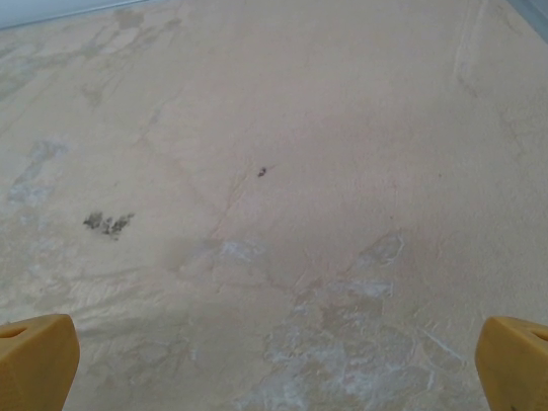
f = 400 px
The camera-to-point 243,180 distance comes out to 25 cm.
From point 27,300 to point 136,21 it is 28 cm.
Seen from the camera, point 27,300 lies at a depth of 22 cm.
